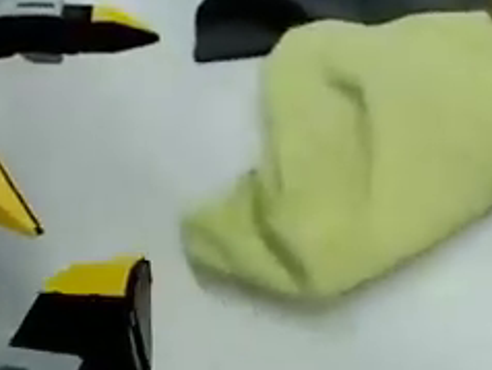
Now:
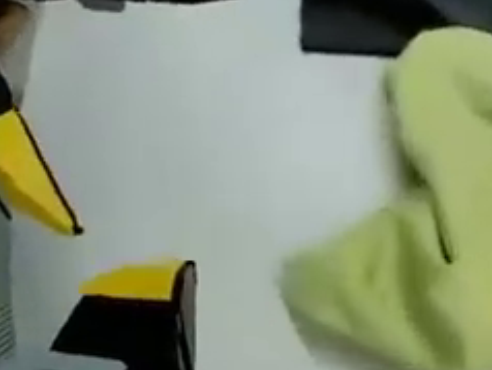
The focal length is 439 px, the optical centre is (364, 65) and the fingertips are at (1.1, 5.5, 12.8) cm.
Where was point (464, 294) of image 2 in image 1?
[312, 231]
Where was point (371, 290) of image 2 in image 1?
[244, 236]
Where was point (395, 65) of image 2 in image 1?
[267, 61]
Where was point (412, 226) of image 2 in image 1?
[273, 184]
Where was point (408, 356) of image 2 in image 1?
[274, 283]
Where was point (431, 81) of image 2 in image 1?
[295, 70]
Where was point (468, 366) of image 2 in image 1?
[320, 287]
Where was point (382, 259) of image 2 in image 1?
[251, 212]
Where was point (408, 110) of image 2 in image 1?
[272, 96]
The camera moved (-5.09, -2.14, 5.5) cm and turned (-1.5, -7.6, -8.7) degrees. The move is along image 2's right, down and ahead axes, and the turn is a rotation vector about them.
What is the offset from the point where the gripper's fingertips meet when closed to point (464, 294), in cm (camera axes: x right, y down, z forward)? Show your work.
Match in image 1: (312, 231)
Lens distortion: too large to triangulate
Estimated depth ≈ 14.2 cm
Right of the camera ≈ 3.6 cm
Down from the camera ≈ 8.4 cm
From the fingertips = (right, down, depth) - fingertips = (3.6, 8.4, 14.2) - (1.1, 5.5, 12.8) = (2.5, 2.9, 1.4) cm
If I closed now, would that point be between the fingertips? no
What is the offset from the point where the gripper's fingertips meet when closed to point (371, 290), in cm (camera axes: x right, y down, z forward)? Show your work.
Match in image 1: (244, 236)
Lens distortion: too large to triangulate
Estimated depth ≈ 15.9 cm
Right of the camera ≈ 0.3 cm
Down from the camera ≈ 9.0 cm
From the fingertips = (right, down, depth) - fingertips = (0.3, 9.0, 15.9) - (1.1, 5.5, 12.8) = (-0.8, 3.5, 3.1) cm
If I closed now, would that point be between the fingertips? no
